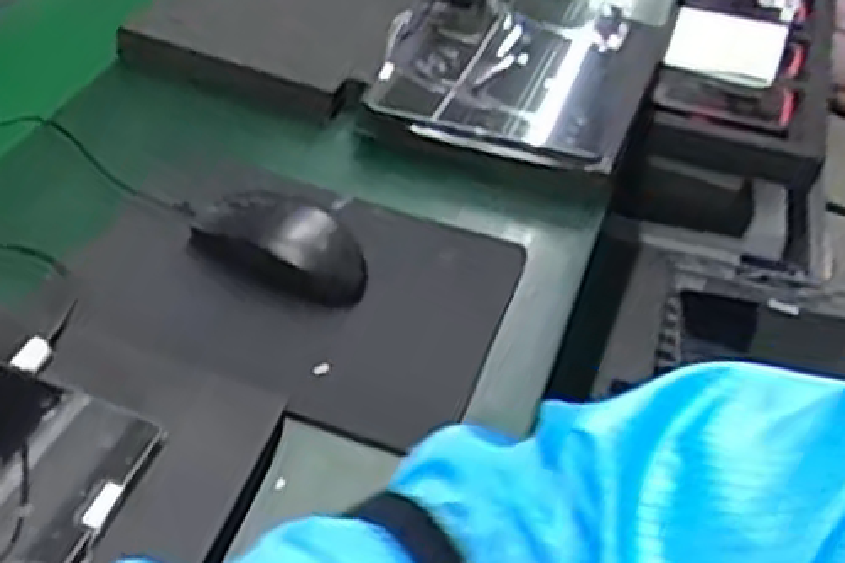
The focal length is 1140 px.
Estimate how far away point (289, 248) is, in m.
0.685
